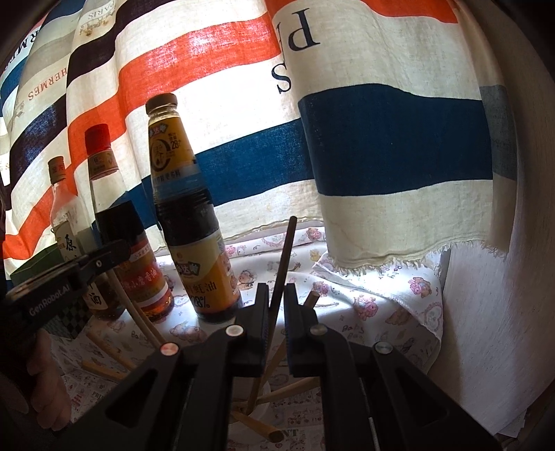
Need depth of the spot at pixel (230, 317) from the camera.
roughly 221 millimeters
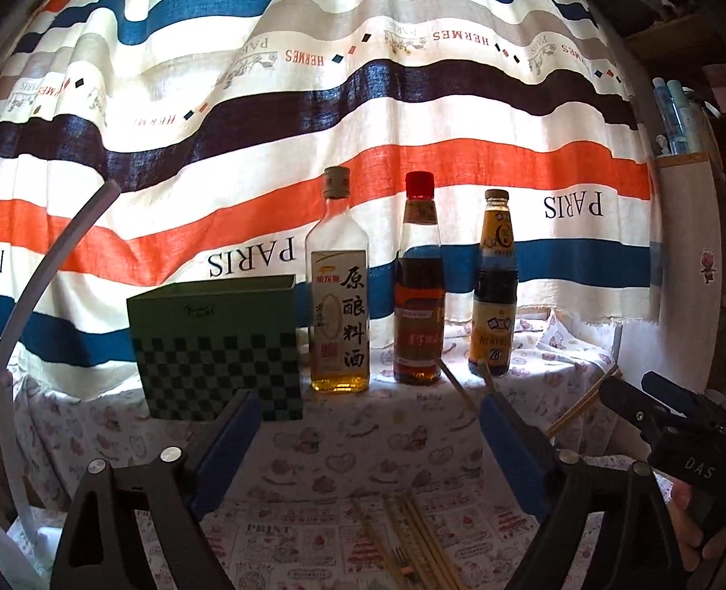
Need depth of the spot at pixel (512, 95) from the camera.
roughly 333 millimeters
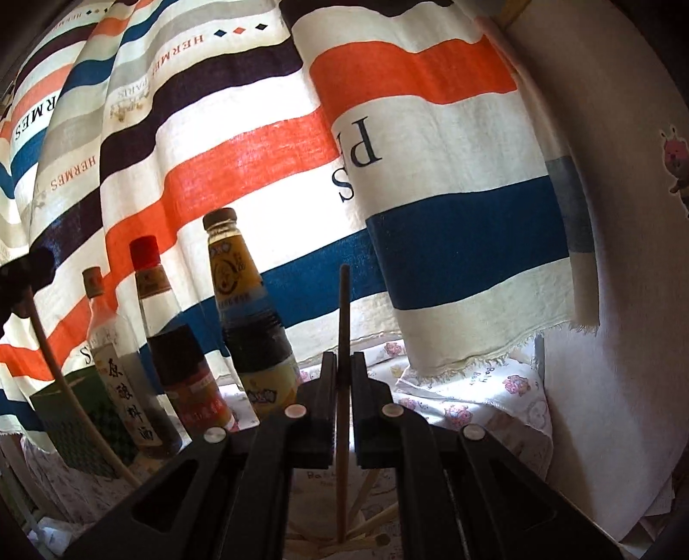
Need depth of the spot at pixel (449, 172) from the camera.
roughly 147 millimeters
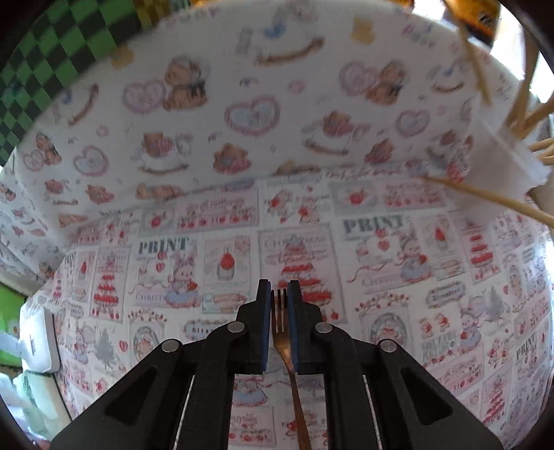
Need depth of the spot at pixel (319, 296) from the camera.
roughly 133 millimeters
